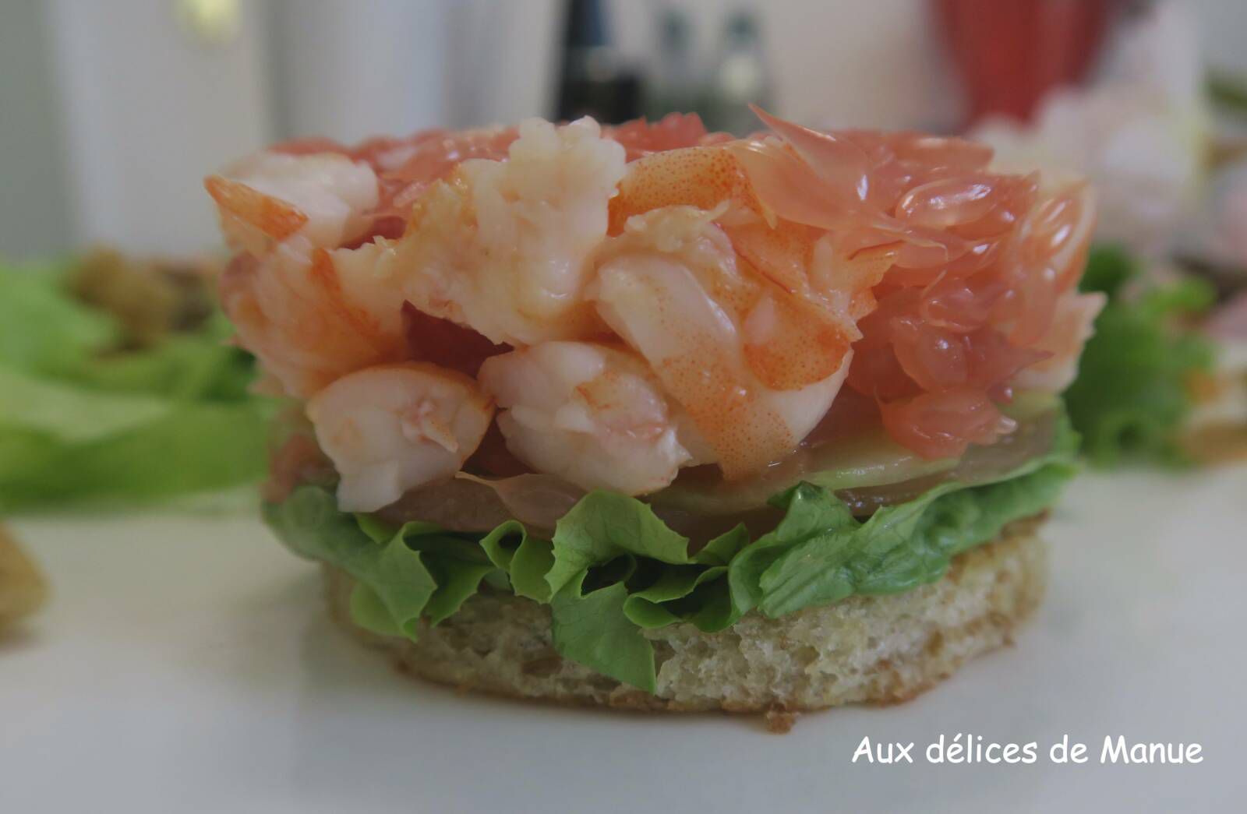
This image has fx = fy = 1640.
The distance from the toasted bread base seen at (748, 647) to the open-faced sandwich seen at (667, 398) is 2.8 cm.
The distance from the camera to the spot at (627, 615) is 16.6 cm.
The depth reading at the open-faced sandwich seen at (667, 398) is 16.1 cm.
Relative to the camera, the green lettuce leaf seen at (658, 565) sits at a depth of 17.0 cm.
